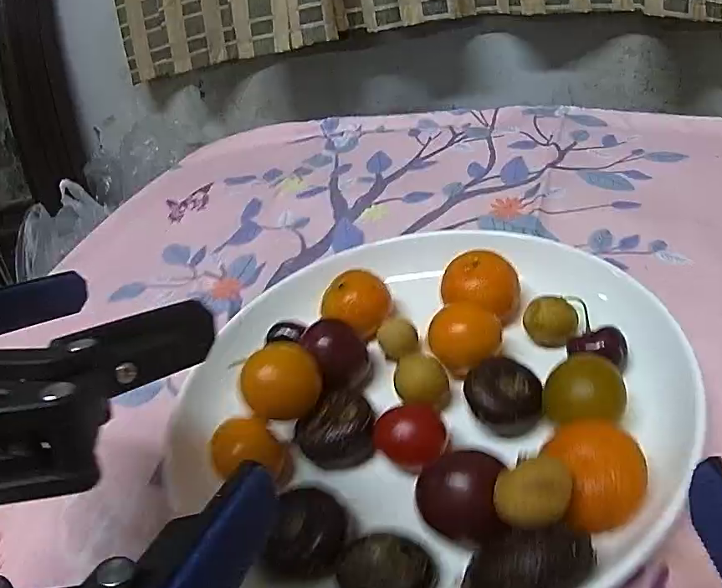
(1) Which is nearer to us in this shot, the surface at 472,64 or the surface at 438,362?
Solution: the surface at 438,362
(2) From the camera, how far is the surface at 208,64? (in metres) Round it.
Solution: 1.07 metres
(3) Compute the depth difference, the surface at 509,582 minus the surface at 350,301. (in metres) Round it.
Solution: -0.16 metres
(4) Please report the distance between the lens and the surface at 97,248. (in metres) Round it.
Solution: 0.52 metres
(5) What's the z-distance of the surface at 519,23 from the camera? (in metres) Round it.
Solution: 0.85 metres
